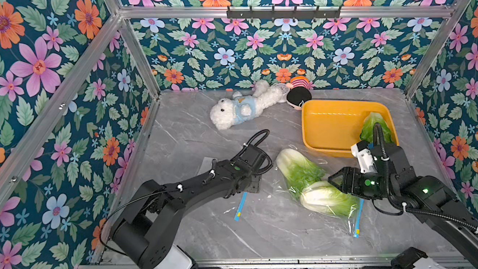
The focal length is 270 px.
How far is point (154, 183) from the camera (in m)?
0.494
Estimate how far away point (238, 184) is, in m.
0.652
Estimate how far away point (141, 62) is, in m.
1.103
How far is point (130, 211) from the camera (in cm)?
46.6
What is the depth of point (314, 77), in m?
1.209
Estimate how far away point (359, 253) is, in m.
0.806
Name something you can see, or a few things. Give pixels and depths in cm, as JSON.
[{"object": "black striped plush toy", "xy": [299, 92], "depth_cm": 113.4}, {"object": "white plush bunny blue shirt", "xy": [225, 113], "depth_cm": 104.0}]
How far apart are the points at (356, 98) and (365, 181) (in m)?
0.635
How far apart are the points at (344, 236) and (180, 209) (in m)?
0.582
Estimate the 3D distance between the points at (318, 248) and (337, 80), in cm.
71.5
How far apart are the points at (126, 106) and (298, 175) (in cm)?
72.0
